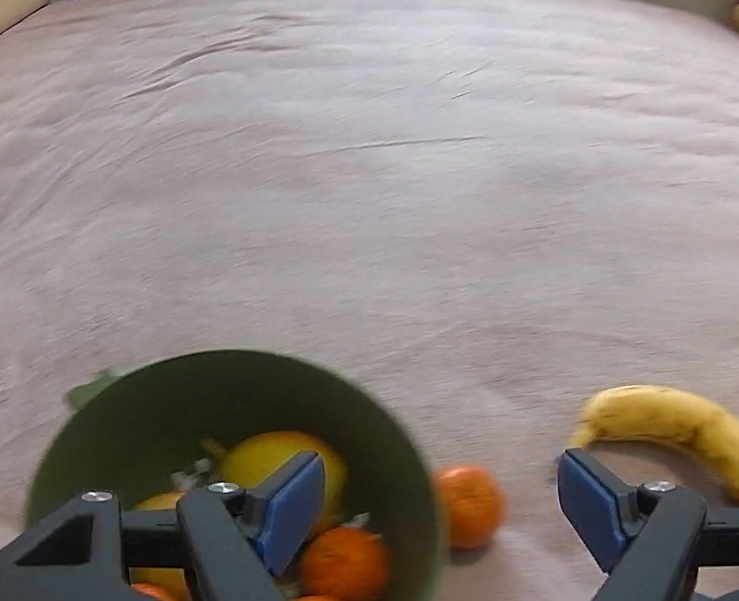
Q1. From this vantage point, how far off is the spot at (x=735, y=402)?
A) 0.364 metres
B) 0.540 metres
A1. A)

Q2. Which has more distance from the camera: the spot at (x=299, y=170) or the spot at (x=625, y=280)?
A) the spot at (x=625, y=280)
B) the spot at (x=299, y=170)
A2. B)

Q3. which of the spot at (x=457, y=288) and the spot at (x=118, y=85) does the camera see from farther away
A) the spot at (x=118, y=85)
B) the spot at (x=457, y=288)
A3. A)

Q4. Tell me the distance between the camera and the spot at (x=367, y=354).
A) 0.406 metres
B) 2.806 metres
C) 1.473 metres
D) 0.774 metres
A4. A)

Q5. What's the depth to the spot at (x=644, y=473)?
A) 0.177 metres
B) 0.330 metres
C) 0.095 metres
A5. B)

Q6. Tell me how far it is between the spot at (x=625, y=280) and the spot at (x=367, y=354).
A) 0.132 metres
B) 0.234 metres
A6. B)

Q7. Could you tell me how far apart the spot at (x=735, y=402) and the spot at (x=644, y=473) really are?
A) 0.186 metres
B) 0.107 metres
A7. B)

Q8. If you measured straight from the spot at (x=118, y=85) to the spot at (x=299, y=170) with a ruler, what would you get?
A) 0.674 metres
B) 0.414 metres
C) 0.254 metres
A8. B)

